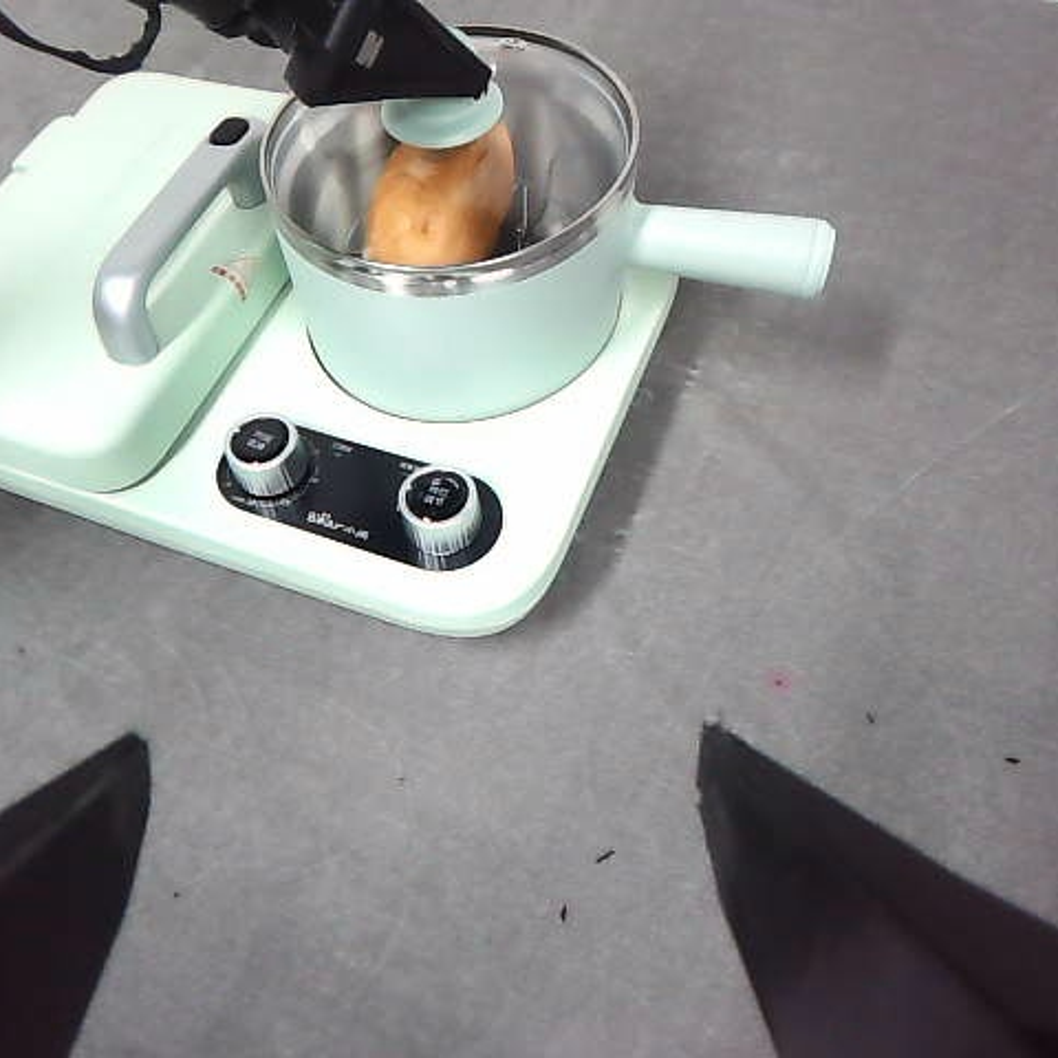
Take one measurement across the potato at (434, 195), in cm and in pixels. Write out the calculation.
Actual size ≈ 6.3 cm
Edges: (375, 195), (512, 195)
Apparent size = 512 - 375 = 137 px
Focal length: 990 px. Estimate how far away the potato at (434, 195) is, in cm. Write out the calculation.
Distance from the camera = focal length × actual size / apparent size = 990 × 6.3 / 137 = 45.5 cm
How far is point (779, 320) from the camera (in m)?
0.529
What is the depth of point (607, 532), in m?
0.472
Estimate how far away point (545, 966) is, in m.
0.372
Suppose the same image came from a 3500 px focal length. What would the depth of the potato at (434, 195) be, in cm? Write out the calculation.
Distance from the camera = focal length × actual size / apparent size = 3500 × 6.3 / 137 = 160.9 cm
